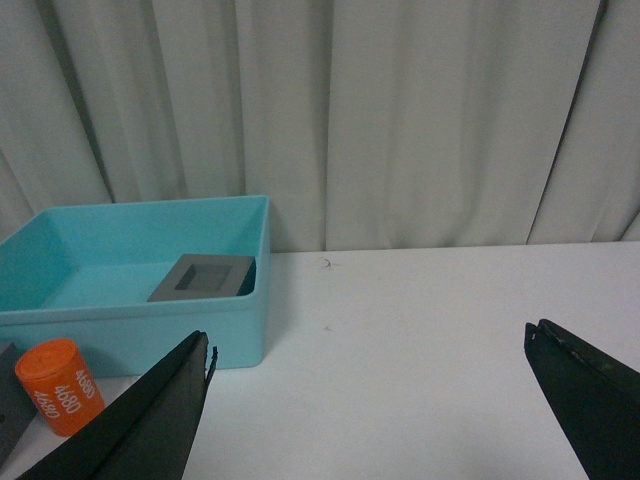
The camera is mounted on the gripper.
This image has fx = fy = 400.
Hit the matte gray square-recessed cube at (198,275) from its right side, as seen in the image: would it move toward the picture's middle?
No.
Were the matte gray square-recessed cube at (198,275) and the cylinder at (52,370) swapped, would the camera then see the cylinder at (52,370) to the right or left of the matte gray square-recessed cube at (198,275)?
Right.
Ranking the objects by how close they appear to the image's bottom edge, closest first, does the matte gray square-recessed cube at (198,275) rank above the cylinder at (52,370)?
No.
Which way should the camera turn, left or right, for the cylinder at (52,370) to leave the frame before whatever is at the centre of the current view does?
Right.
